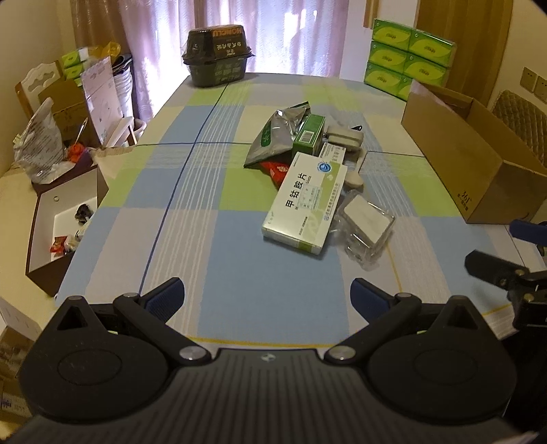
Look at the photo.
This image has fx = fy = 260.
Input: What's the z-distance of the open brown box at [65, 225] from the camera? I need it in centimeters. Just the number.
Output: 62.3
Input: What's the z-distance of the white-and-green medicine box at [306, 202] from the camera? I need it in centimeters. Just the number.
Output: 29.6
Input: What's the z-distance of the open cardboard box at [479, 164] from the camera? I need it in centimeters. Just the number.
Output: 28.9
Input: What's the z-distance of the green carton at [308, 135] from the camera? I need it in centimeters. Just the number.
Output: 37.0
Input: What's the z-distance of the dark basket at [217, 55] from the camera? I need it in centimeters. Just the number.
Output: 56.8
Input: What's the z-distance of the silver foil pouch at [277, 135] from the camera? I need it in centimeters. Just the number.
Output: 39.4
